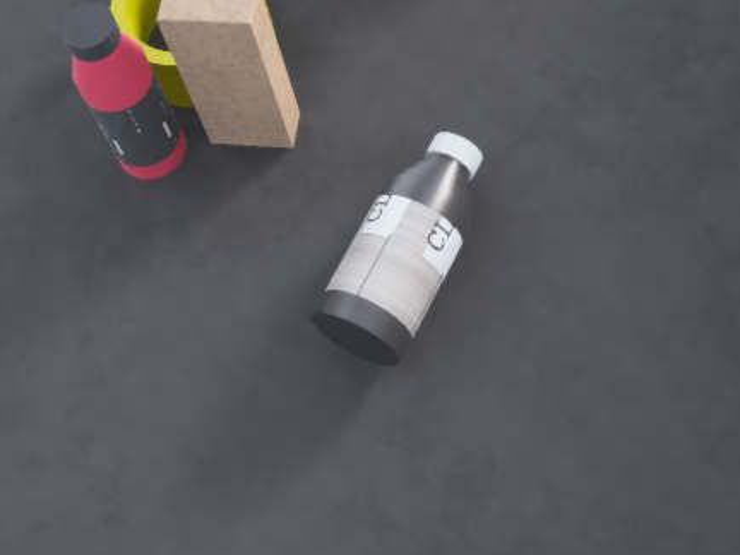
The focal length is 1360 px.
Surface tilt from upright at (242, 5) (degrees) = 89
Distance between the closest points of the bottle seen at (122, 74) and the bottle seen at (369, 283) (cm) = 13.5
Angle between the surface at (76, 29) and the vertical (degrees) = 90
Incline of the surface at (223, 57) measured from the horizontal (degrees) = 90
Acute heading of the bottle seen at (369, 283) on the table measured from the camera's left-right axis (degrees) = 63
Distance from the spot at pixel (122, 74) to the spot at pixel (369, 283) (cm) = 17.9
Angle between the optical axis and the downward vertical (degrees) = 26
